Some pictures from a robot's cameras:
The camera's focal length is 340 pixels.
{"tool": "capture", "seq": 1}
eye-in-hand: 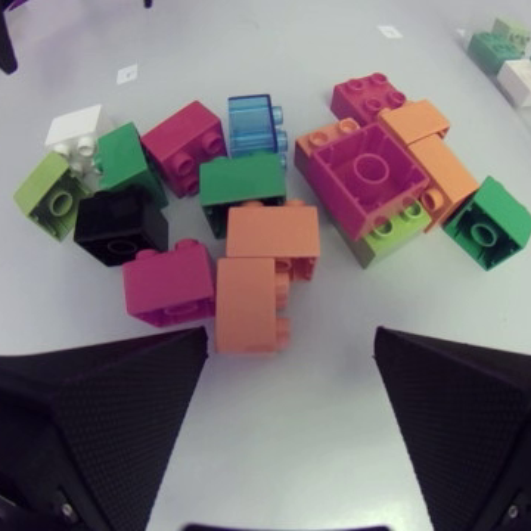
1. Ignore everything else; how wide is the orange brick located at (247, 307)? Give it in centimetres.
1.9 cm.
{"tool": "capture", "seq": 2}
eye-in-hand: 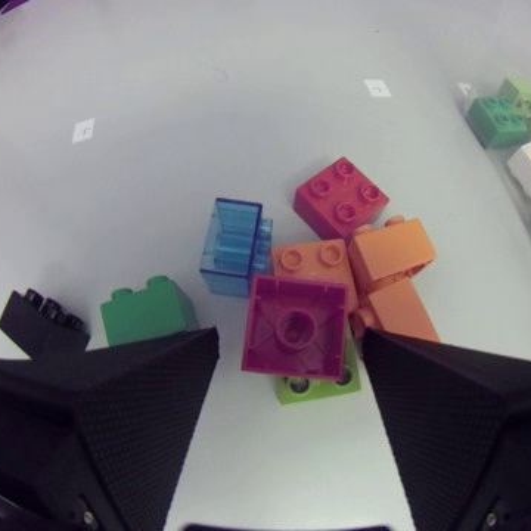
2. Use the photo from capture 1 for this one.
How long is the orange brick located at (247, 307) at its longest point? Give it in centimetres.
3.0 cm.
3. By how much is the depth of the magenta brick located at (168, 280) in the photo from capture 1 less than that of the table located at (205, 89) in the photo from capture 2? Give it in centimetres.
8.8 cm.
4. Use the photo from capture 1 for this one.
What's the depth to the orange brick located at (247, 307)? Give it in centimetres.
10.5 cm.
